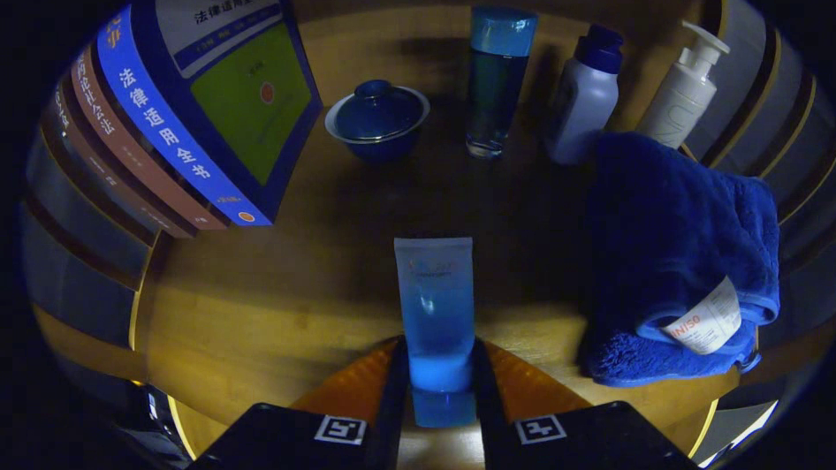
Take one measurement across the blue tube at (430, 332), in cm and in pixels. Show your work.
Real size: about 3.2 cm
Opposite edges: (405, 333), (475, 332)
Size in pixels = sqrt((475 - 405)^2 + (333 - 332)^2) = 70 px
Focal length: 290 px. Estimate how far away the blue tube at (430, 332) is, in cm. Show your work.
Distance = focal length * real size / size in pixels = 290 * 3.2 / 70 = 13.3 cm
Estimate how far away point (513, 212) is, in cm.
19.9
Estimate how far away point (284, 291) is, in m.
0.167
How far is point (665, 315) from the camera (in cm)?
9.0
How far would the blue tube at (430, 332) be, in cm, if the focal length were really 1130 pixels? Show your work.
Distance = focal length * real size / size in pixels = 1130 * 3.2 / 70 = 51.7 cm
